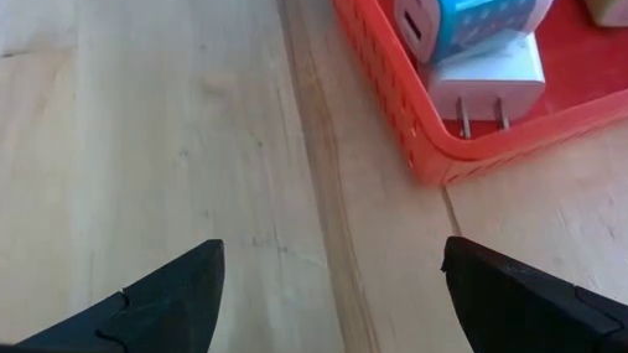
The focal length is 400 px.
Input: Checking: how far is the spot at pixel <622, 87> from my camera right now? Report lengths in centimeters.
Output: 15.3 centimeters
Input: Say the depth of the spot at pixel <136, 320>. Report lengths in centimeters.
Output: 6.2 centimeters
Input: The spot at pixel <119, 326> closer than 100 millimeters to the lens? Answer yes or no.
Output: yes
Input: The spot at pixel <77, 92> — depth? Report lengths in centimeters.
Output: 16.6 centimeters
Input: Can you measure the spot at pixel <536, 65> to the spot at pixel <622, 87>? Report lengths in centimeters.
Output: 5.4 centimeters
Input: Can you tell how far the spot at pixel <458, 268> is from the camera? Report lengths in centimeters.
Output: 9.9 centimeters
